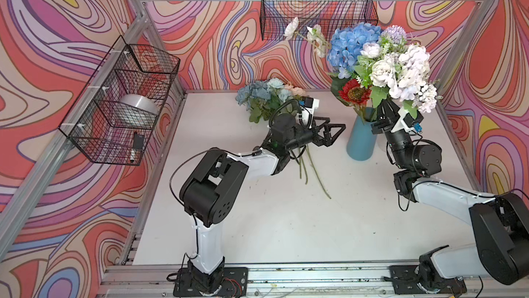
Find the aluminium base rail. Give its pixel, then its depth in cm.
(309, 288), 73.8 cm
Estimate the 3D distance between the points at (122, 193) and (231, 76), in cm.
62.0
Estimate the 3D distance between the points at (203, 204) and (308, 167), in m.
0.527
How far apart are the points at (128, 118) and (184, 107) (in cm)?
44.0
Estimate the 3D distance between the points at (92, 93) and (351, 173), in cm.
82.8
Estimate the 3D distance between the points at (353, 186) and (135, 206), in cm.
76.2
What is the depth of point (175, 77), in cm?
91.9
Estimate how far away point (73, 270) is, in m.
0.650
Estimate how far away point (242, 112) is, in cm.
110.7
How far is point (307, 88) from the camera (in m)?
1.277
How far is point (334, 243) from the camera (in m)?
0.821
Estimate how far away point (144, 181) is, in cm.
97.6
